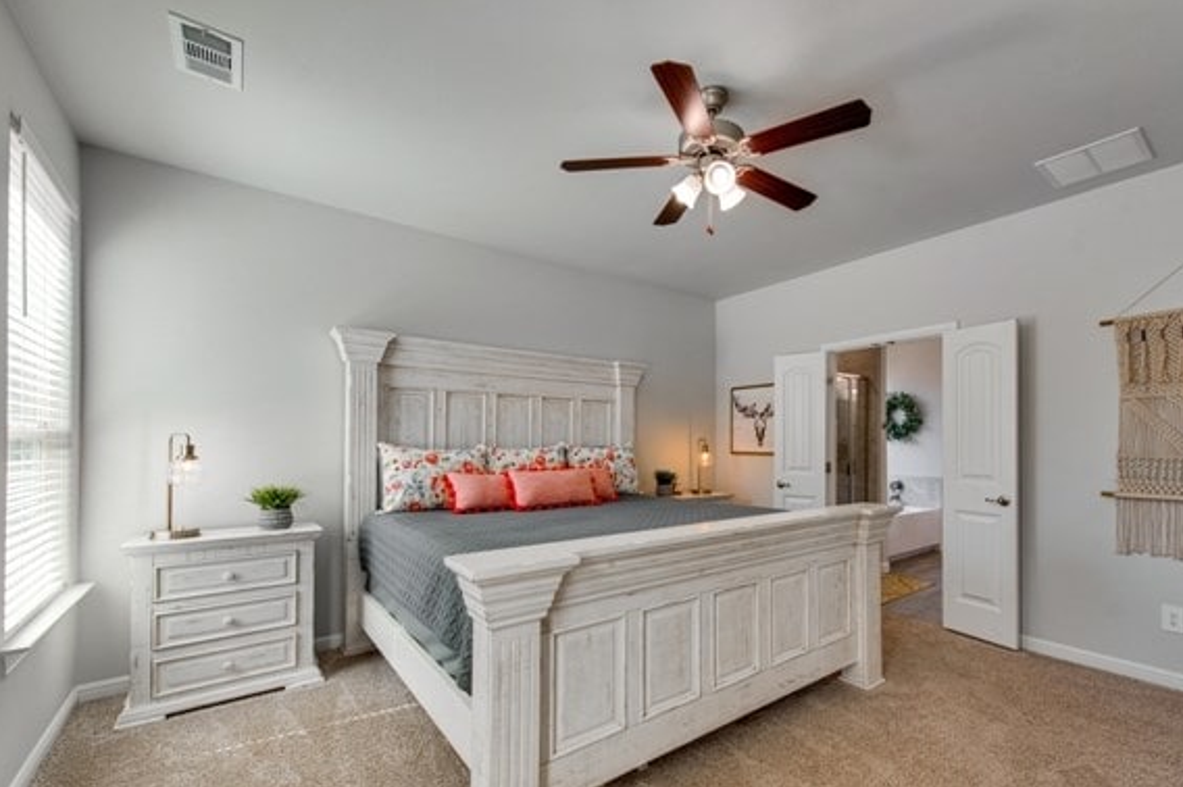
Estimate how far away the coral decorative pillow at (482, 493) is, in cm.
317.0
